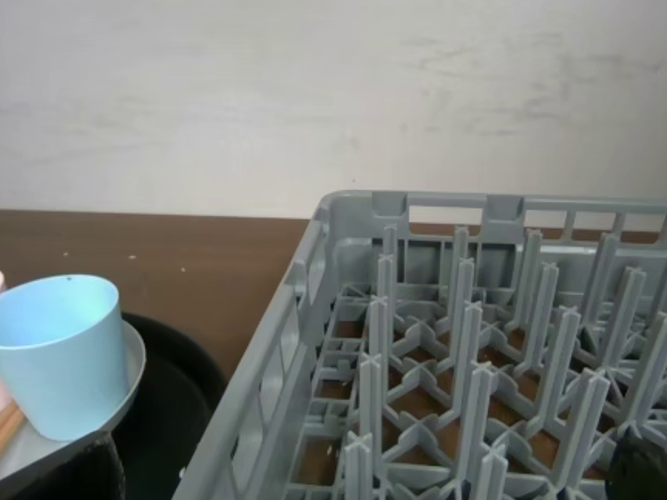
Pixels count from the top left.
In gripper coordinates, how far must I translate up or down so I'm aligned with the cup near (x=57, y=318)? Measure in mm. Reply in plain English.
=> The gripper's vertical error to the cup near (x=57, y=318), expressed in its own frame, is 79 mm down.
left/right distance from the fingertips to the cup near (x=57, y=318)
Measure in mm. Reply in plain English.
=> The TCP must translate sideways to align with the cup near (x=57, y=318), by 185 mm left.
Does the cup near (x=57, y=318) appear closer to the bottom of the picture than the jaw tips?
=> No.
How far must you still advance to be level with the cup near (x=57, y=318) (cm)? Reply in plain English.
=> Depth-wise, along the approach, the cup near (x=57, y=318) lies in front of the fingers by 19.4 cm.
